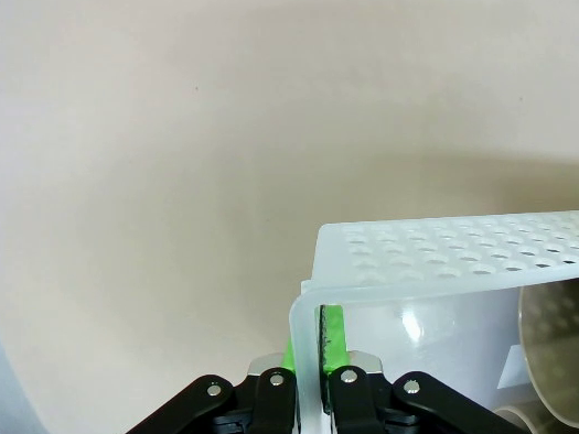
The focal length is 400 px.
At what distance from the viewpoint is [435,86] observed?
195mm

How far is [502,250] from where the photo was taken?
12.0 centimetres

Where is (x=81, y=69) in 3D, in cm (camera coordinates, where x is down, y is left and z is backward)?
(-10.4, 14.8, -24.3)

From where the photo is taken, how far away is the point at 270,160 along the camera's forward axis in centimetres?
23.2

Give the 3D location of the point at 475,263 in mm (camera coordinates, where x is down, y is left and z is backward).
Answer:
(14, -57, -113)

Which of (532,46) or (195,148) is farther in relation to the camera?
(195,148)

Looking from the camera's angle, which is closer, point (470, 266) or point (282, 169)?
point (470, 266)

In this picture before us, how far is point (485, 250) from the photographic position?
122 millimetres

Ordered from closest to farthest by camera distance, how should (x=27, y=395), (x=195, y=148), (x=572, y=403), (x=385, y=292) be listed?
(x=385, y=292)
(x=572, y=403)
(x=195, y=148)
(x=27, y=395)

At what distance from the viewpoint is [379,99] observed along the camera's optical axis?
20.5 centimetres

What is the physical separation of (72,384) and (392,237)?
15.95 inches

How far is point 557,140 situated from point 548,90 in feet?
0.09

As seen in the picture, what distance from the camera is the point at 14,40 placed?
0.820 ft

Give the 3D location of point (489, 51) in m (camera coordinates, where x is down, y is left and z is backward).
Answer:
(-0.089, -0.104, -0.180)

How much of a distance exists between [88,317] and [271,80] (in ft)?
0.85

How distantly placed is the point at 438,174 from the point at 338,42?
0.298ft

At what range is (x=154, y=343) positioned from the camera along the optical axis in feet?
1.01

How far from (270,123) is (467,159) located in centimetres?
11.2

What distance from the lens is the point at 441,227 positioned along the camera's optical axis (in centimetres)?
14.7

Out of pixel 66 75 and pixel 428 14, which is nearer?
pixel 428 14

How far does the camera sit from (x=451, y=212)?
0.21m

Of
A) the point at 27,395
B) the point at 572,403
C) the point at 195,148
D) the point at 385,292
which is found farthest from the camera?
the point at 27,395

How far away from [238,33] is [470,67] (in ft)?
0.42
